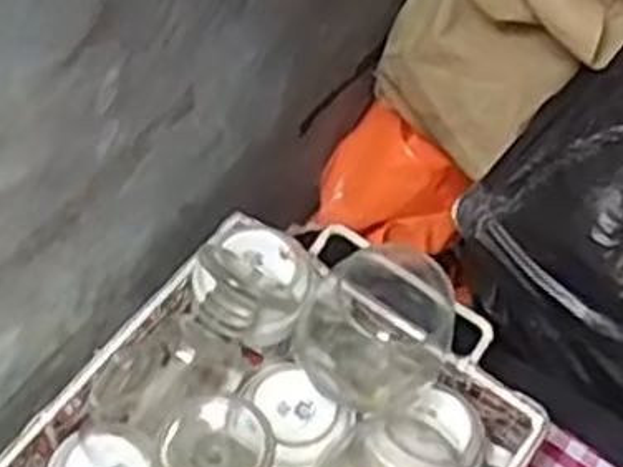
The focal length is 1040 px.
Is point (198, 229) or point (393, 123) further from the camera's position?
point (393, 123)

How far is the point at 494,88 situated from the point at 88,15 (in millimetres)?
398

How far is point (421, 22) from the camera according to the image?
0.779 m

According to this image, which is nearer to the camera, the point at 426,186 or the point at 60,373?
the point at 60,373

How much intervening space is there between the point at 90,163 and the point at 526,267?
1.035ft

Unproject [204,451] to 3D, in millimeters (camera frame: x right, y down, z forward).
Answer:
(-59, 121, 569)

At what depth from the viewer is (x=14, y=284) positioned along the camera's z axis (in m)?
0.565

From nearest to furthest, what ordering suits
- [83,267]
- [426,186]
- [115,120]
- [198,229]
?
[115,120] < [83,267] < [198,229] < [426,186]

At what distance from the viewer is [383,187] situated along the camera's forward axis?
2.846 ft

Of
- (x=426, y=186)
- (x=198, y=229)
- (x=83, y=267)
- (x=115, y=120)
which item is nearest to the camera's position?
(x=115, y=120)

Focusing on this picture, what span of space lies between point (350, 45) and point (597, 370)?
0.303 m

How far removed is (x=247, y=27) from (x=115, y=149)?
0.405 ft

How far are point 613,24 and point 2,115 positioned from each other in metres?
0.484

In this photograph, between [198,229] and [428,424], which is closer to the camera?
[428,424]

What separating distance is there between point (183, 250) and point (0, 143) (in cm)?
25.5

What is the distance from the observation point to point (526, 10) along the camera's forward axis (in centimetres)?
76.9

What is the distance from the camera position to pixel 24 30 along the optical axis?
45.5 centimetres

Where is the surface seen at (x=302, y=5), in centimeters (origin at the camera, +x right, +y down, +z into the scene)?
(-0.7, -15.1, 70.0)

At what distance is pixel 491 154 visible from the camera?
2.693 ft

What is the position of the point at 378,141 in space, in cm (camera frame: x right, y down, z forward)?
(5.4, -7.5, 86.2)

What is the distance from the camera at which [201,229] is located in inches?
28.76

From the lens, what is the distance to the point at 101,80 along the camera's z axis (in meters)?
0.530

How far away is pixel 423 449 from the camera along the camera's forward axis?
0.640 meters
